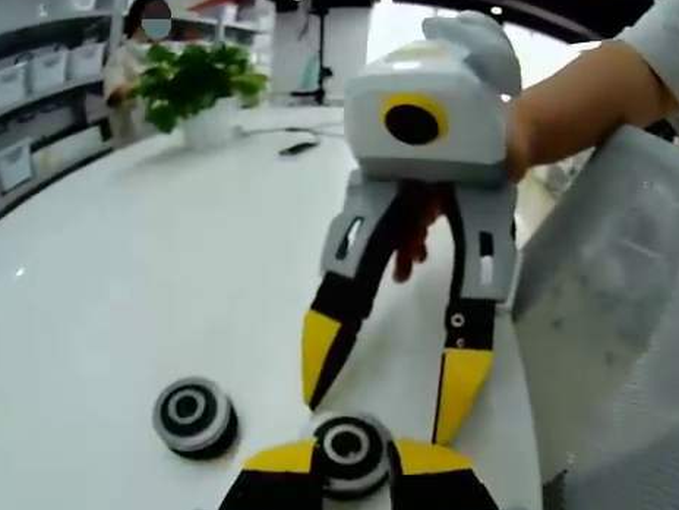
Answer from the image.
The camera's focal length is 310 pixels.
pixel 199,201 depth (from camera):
0.397 m
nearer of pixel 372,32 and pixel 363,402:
Pixel 363,402
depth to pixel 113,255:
0.281 m
